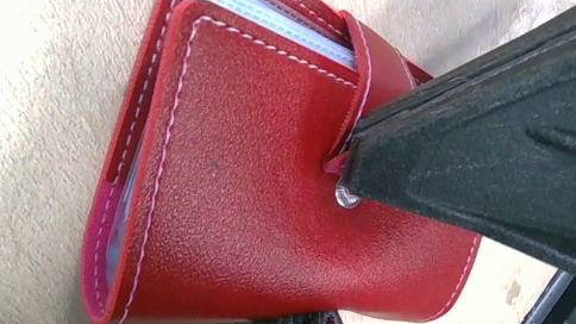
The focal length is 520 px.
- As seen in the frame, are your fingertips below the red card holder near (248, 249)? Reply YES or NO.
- YES
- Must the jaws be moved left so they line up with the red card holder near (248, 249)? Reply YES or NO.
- YES
